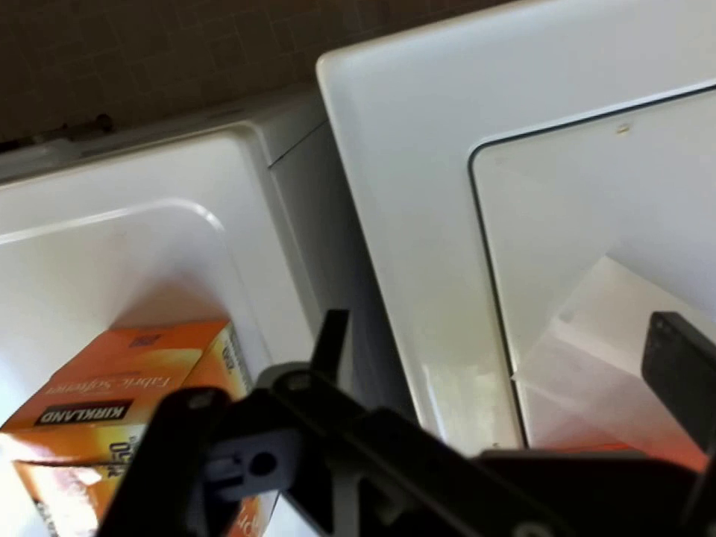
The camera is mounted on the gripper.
Question: How far are the grey bracket at column 284, row 447 and the black links at column 426, row 458 from each other?
Answer: 4.0cm

Question: Is the grey bracket at column 284, row 447 farther from the camera than the black links at column 426, row 458? Answer yes or no.
Answer: Yes

Question: From point column 580, row 458, how far is point column 575, row 415?
Answer: 38.1cm

Question: Roughly how far is point column 407, row 345 from point column 147, row 256 in the actual scene?
Answer: 21.2cm

Question: Give an estimate of the distance between point column 32, row 386 and point column 517, row 441.
Answer: 41.5cm

Question: Tell me how far into the scene point column 32, row 386 sits, measured from the camera.
Answer: 48.4cm

Question: Does the camera see point column 517, row 441 from a shorter distance than point column 580, row 458? Answer yes or no.
Answer: No

